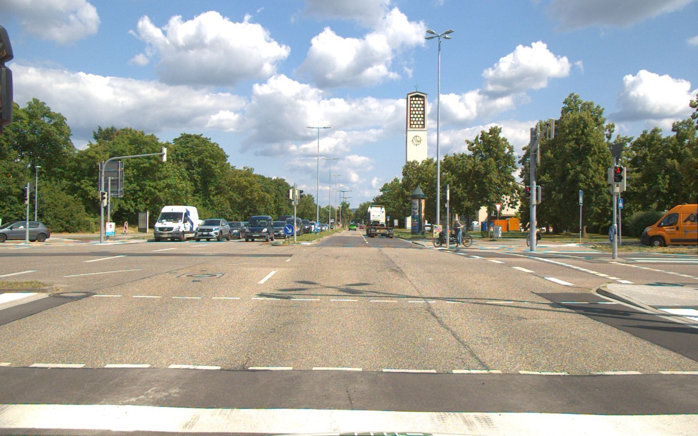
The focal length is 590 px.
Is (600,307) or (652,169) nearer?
(600,307)

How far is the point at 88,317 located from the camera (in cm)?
833

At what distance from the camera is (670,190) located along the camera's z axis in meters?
50.6

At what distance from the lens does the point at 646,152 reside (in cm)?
5812

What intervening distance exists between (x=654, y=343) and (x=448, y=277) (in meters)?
7.32

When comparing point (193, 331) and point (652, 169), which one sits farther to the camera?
point (652, 169)

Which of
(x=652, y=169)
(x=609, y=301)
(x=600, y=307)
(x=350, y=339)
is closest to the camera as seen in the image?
(x=350, y=339)

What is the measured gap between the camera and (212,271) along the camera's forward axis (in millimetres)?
15023

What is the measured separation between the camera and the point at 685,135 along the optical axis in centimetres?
4924

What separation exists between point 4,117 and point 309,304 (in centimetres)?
676

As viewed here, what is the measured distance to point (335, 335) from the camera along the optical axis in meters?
7.49

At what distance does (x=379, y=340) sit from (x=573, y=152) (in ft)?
174

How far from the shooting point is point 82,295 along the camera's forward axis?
34.3 feet

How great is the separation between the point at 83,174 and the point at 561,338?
216 feet

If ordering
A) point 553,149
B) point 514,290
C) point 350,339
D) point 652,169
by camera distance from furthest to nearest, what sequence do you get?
point 553,149 → point 652,169 → point 514,290 → point 350,339

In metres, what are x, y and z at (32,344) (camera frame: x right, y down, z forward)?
(-3.64, 1.40, 6.63)

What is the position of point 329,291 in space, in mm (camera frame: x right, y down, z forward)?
(-483, 1436, 11427)

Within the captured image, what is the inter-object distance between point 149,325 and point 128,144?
7774 cm

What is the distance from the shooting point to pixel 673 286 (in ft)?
41.8

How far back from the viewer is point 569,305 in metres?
10.1

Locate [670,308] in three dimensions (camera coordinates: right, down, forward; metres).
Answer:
(5.21, 1.48, 9.70)

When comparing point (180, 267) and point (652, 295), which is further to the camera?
point (180, 267)

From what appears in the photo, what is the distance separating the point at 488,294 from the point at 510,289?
2.66 ft
